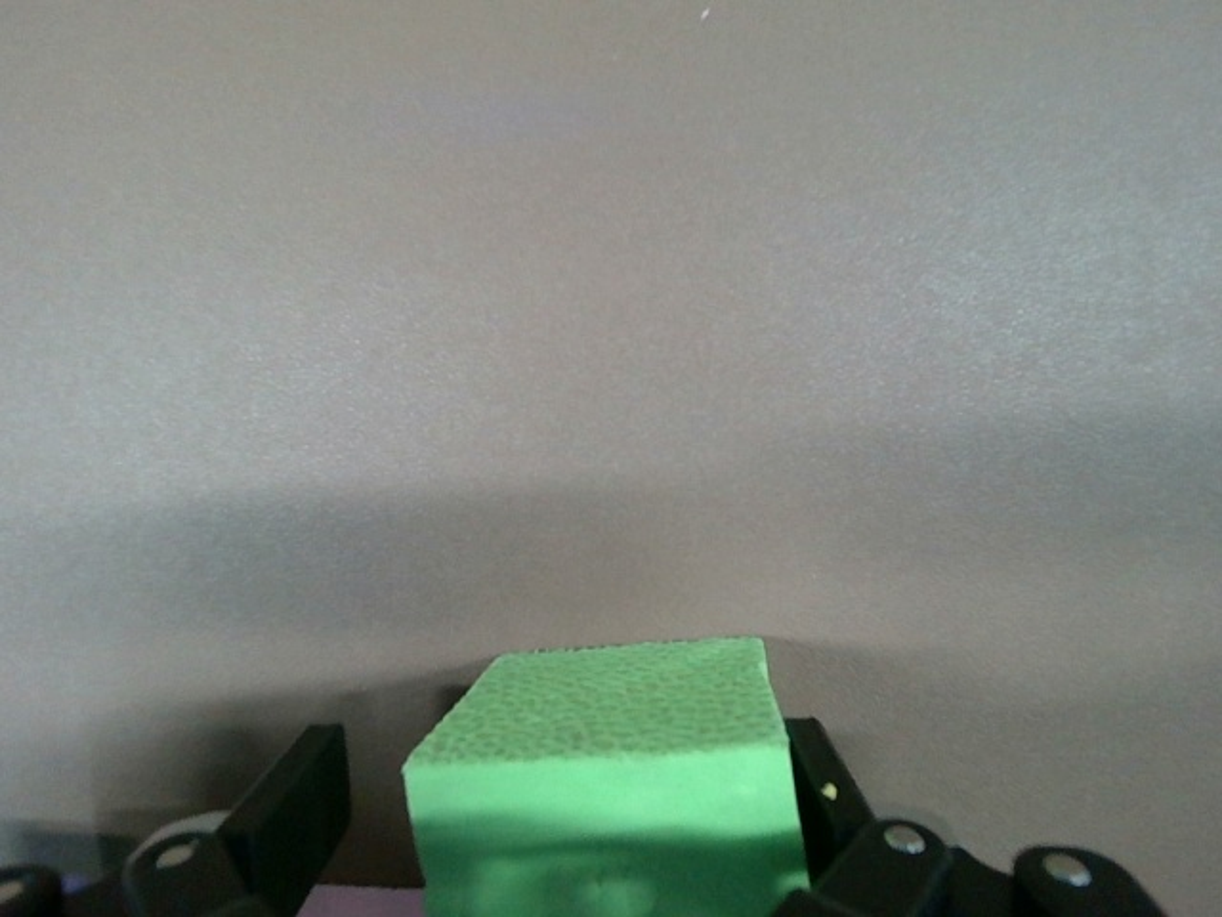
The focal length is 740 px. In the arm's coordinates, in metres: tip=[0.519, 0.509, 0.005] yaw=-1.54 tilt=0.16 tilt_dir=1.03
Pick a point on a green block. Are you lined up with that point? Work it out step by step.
Green block: at (608, 782)
Going straight down, the gripper lands at: (566, 730)
Offset right in the image ≈ 0.016 m
Offset up in the image ≈ 0.015 m (as if seen from straight overhead; perspective puts the point's pixel below the landing spot)
Image right, in the arm's axes = (cos(yaw), sin(yaw)) = (cos(-1.54), sin(-1.54)) = (0.031, -1.000)
Image up, in the arm's axes = (-sin(yaw), cos(yaw)) = (1.000, 0.031)
Move = offset right × image right + offset up × image up = 0.016 × (0.031, -1.000) + 0.015 × (1.000, 0.031) = (0.015, -0.016) m
New position = tip + move = (0.519, 0.509) + (0.015, -0.016) = (0.534, 0.493) m
Distance to move = √(0.015² + (-0.016)²) = 0.022 m
Lined up (within 0.02 m)? 0.022 ≥ 0.02, so no
